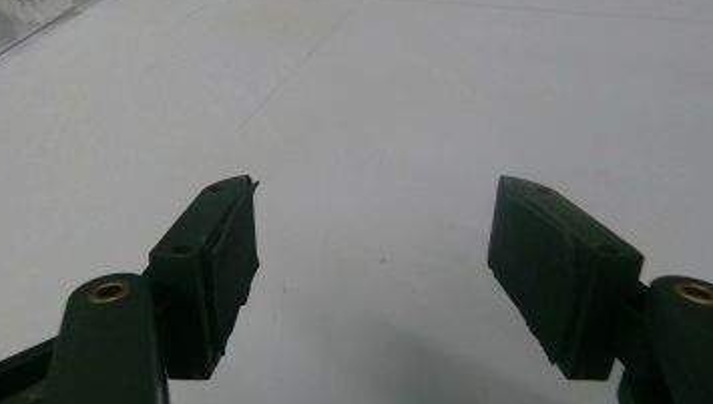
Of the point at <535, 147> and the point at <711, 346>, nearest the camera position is the point at <711, 346>.
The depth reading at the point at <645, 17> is 21.6 centimetres.
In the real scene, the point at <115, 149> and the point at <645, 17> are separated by 27.1 centimetres, point to point.
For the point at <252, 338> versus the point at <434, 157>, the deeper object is the point at <434, 157>.
